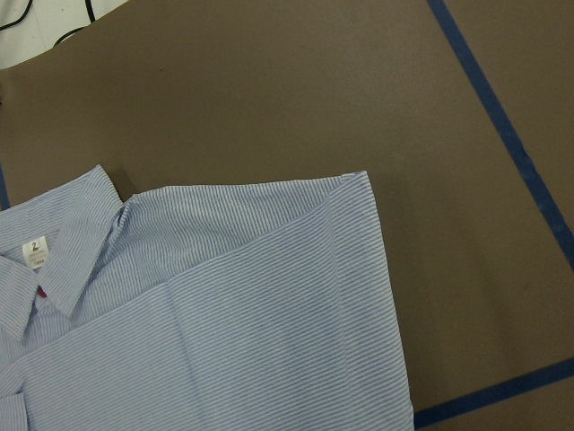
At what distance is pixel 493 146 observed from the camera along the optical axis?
277mm

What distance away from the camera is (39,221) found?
14.30 inches

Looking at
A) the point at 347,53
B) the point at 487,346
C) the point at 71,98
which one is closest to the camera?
the point at 487,346

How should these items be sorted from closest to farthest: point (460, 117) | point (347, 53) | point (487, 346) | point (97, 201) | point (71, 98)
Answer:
point (487, 346), point (460, 117), point (347, 53), point (97, 201), point (71, 98)

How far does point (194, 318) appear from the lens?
310 millimetres

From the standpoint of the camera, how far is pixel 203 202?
0.323 m

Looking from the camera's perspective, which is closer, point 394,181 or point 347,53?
point 394,181

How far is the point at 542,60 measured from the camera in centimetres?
27.6

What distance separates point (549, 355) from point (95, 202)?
34.3 cm

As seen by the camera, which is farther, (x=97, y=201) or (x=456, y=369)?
(x=97, y=201)

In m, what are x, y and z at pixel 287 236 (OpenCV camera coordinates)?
(-0.001, 0.016, 0.301)

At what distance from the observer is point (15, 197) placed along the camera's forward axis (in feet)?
1.232

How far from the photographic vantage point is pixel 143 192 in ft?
1.092

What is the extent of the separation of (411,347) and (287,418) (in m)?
0.096

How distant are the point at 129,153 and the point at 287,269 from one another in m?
0.170

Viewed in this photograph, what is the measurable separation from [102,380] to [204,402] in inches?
3.48

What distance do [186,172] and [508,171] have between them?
23.5 centimetres

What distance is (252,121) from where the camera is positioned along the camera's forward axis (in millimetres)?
325

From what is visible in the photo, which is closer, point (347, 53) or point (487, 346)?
point (487, 346)

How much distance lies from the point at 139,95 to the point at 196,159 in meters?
0.082

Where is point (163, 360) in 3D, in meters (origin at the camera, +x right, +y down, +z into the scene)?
(-0.094, 0.110, 0.312)

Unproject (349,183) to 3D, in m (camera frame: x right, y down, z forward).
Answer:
(0.042, -0.021, 0.281)

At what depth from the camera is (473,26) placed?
29.1cm
